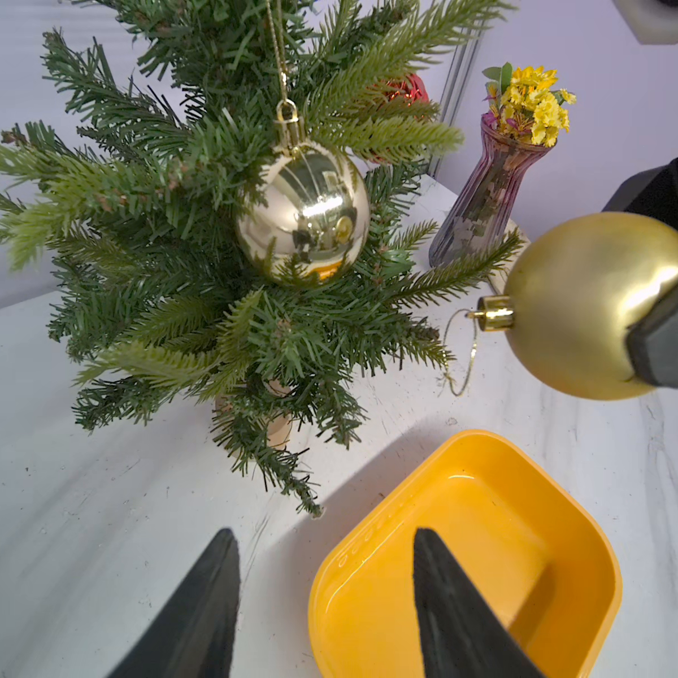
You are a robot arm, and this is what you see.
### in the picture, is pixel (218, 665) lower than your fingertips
yes

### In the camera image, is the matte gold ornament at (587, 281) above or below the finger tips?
above

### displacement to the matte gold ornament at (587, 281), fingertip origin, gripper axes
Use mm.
right by 75, up by 50, forward by 45

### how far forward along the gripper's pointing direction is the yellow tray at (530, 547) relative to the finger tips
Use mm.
178

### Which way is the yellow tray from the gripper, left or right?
right

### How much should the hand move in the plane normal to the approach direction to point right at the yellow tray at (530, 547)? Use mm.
right by 191, down by 251

